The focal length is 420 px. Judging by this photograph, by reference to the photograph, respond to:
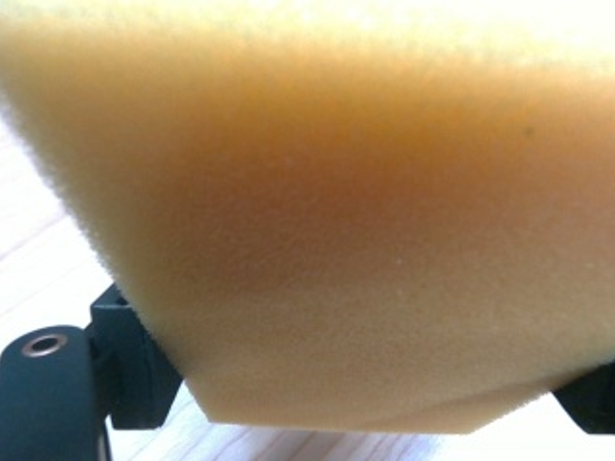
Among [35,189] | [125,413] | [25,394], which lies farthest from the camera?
[35,189]

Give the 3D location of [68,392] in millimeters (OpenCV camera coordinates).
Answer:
(-33, 23, 58)

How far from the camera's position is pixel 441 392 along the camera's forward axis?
7.6cm

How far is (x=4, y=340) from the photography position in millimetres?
154

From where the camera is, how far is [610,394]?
0.238ft

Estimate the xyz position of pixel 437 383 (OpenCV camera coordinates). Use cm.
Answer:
(2.3, 2.7, 7.2)

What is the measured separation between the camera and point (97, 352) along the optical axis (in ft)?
0.241

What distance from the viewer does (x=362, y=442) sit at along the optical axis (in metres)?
0.146

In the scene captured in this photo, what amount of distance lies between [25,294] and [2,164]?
0.260 feet

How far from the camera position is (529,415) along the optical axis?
15.6cm

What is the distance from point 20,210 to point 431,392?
7.64 inches

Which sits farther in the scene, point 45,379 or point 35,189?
point 35,189

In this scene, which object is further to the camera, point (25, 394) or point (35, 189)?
point (35, 189)

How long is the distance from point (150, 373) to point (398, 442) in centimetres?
10.6

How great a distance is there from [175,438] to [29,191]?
5.33 inches

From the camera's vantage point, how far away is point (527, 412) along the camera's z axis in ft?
0.516

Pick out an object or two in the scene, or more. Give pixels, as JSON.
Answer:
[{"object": "sponge", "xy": [385, 210]}]

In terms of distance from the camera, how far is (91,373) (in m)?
0.062
